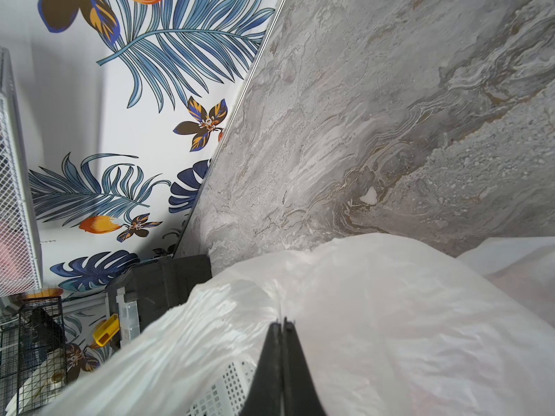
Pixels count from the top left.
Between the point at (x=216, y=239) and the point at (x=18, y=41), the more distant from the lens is the point at (x=216, y=239).
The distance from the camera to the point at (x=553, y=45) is 16.2 cm.
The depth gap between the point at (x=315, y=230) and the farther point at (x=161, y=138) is 15.4 cm.
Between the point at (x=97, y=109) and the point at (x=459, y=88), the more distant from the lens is the point at (x=97, y=109).
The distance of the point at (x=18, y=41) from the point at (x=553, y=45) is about 54.4 cm.
